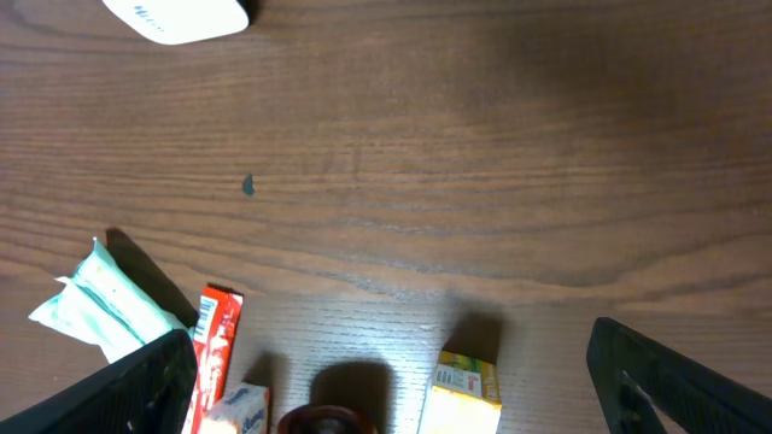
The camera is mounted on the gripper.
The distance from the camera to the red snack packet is 0.297 m.
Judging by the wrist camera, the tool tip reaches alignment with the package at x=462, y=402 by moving down.
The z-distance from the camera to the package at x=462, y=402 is 0.209 m.
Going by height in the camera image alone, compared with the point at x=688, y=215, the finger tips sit lower.
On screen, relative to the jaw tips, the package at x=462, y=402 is lower.
